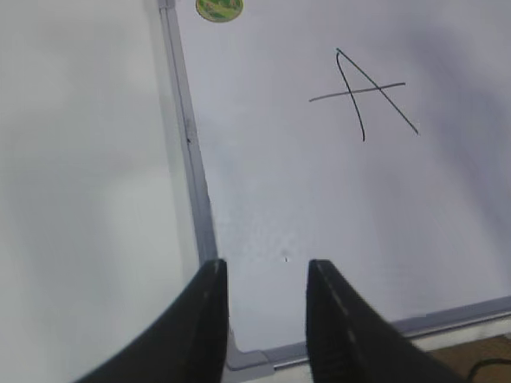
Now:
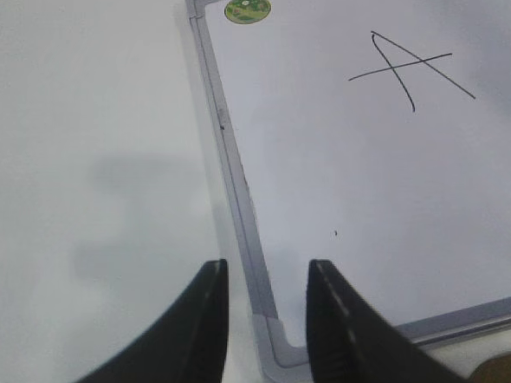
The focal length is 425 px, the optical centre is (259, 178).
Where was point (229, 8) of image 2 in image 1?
[200, 0]
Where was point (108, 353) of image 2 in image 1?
[81, 356]
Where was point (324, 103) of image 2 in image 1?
[285, 124]
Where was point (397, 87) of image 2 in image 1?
[353, 113]
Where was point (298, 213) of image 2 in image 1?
[253, 235]
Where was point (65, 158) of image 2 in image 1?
[32, 159]
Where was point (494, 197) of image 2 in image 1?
[418, 232]
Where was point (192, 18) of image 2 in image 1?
[162, 9]
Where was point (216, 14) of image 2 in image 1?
[186, 5]
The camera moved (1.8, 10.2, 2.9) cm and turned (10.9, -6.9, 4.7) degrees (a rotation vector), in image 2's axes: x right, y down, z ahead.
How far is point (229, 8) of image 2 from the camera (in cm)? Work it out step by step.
In image 1: (200, 0)
Lens distortion: small
With the camera's turn undone = (200, 0) rotated by (-10.9, 6.9, -4.7) degrees = (243, 93)
Shift in y = 93 - 8 = 85 px
Pixels from centre = 93 - 178 = -85 px
Depth = (focal length · move down - pixels from centre · move ahead) / shift = (425 · 10.2 - (-85) · 2.9) / 85 = (4335 - (-246.5)) / 85 = 4581.5 / 85 = 53.9 cm
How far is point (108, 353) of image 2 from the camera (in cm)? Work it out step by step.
In image 1: (81, 356)
Lens distortion: small
With the camera's turn undone = (81, 356) rotated by (-10.9, 6.9, -4.7) degrees = (142, 464)
Shift in y = 464 - 353 = 111 px
Pixels from centre = 464 - 178 = 286 px
Depth = (focal length · move down - pixels from centre · move ahead) / shift = (425 · 10.2 - 286 · 2.9) / 111 = (4335 - 829.4) / 111 = 3505.6 / 111 = 31.6 cm
